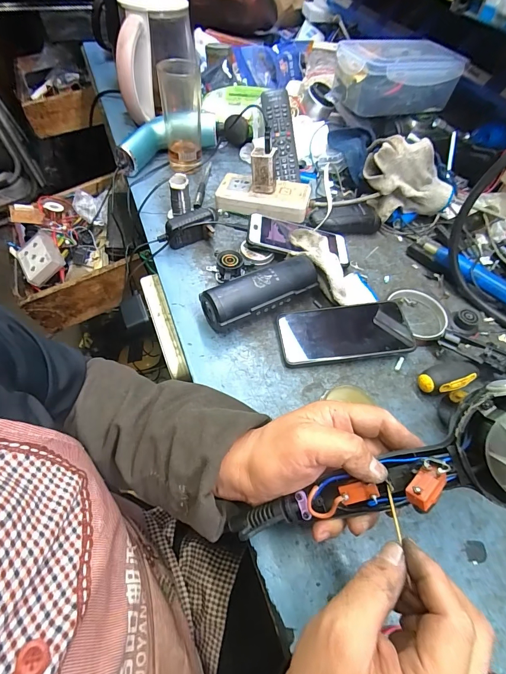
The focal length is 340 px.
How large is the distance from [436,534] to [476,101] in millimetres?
716

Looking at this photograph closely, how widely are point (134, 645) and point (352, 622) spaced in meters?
0.17

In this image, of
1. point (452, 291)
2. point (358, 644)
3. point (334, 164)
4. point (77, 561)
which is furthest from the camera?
point (334, 164)

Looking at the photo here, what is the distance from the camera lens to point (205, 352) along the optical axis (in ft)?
1.35

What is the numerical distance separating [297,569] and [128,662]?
0.460 ft

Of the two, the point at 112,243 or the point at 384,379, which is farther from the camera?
the point at 112,243

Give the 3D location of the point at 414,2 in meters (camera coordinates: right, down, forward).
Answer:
(0.332, -0.689, 0.692)

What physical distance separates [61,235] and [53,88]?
28.06 inches

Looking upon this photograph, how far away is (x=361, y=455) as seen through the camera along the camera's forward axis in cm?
23.2

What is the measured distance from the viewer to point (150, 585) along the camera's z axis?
30.4 cm

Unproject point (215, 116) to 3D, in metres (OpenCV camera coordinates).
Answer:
(-0.074, -0.432, 0.659)

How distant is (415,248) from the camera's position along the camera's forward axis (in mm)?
533

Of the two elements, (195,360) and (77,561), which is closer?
(77,561)

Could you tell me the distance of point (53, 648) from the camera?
175 mm

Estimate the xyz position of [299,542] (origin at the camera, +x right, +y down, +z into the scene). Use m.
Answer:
(0.042, 0.185, 0.302)

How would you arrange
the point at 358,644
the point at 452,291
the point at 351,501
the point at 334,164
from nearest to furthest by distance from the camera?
the point at 358,644
the point at 351,501
the point at 452,291
the point at 334,164

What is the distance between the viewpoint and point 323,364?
0.41 m

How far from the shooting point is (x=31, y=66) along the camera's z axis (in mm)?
1141

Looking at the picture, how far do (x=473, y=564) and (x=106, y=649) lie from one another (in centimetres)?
30.8

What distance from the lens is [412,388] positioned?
0.41m

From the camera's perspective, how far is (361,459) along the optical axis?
0.759 feet

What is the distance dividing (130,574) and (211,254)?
1.304ft

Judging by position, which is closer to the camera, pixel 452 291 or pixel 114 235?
pixel 452 291
